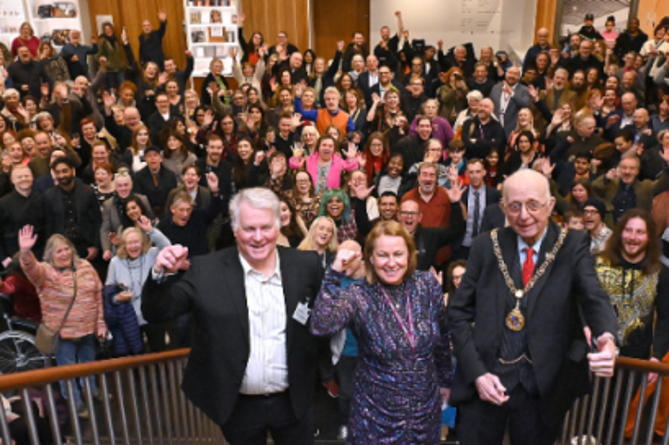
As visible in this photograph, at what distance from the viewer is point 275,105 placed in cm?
823

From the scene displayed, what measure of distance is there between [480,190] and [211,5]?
8313 millimetres

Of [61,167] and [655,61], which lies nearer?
[61,167]

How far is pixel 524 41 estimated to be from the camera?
1232 centimetres

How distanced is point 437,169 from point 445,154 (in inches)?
38.8

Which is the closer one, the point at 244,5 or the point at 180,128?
the point at 180,128

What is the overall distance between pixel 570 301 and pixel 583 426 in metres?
1.30

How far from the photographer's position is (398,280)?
2.52 metres

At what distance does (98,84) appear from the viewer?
9463 mm

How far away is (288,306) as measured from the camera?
103 inches

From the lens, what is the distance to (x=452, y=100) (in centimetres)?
832

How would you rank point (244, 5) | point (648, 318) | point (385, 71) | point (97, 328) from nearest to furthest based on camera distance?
point (648, 318) → point (97, 328) → point (385, 71) → point (244, 5)

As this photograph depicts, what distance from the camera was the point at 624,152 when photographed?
6.00m

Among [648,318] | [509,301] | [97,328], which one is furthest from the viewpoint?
[97,328]

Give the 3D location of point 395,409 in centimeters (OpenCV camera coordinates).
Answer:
(24, 72, 255)

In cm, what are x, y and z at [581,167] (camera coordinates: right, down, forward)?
(219, -48, 568)

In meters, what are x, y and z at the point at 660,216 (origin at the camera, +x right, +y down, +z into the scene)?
(2.67, -0.05, 5.24)

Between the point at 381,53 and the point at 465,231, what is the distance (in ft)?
18.6

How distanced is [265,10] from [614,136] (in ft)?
24.8

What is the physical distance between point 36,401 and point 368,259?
2.73m

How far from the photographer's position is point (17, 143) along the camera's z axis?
20.7ft

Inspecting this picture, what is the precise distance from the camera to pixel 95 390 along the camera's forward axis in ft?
17.5

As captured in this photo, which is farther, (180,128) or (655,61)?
(655,61)
